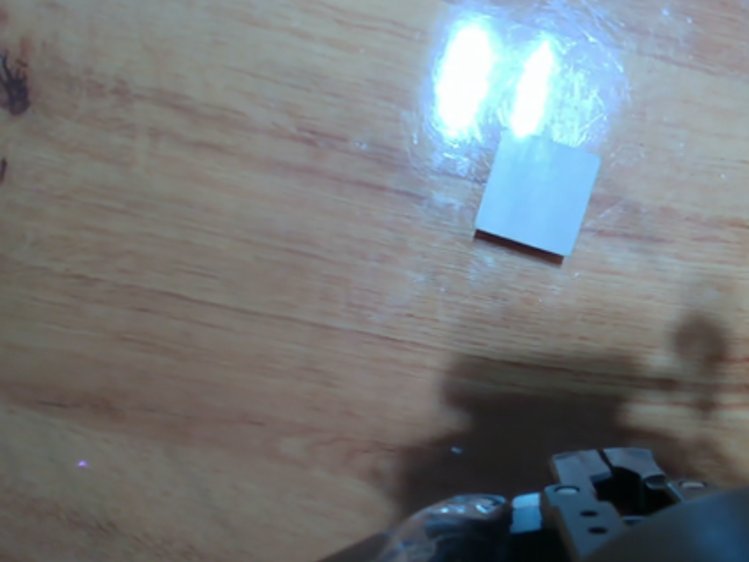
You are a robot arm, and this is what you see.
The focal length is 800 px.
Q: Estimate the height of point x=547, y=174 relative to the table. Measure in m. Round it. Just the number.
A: 0.04
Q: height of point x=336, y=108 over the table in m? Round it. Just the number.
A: 0.00
